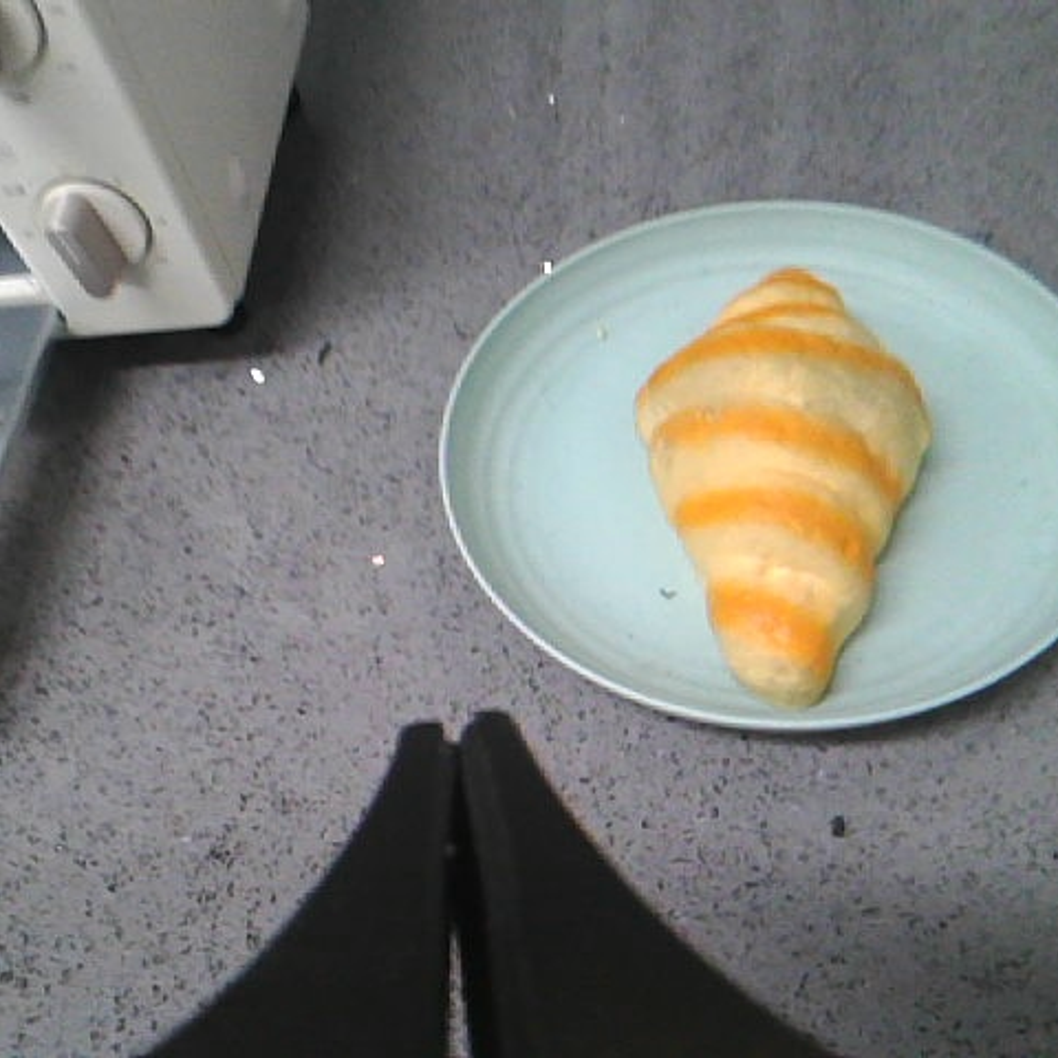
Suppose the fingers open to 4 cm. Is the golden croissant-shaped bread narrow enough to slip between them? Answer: no
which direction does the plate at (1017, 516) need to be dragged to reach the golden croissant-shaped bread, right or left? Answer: left
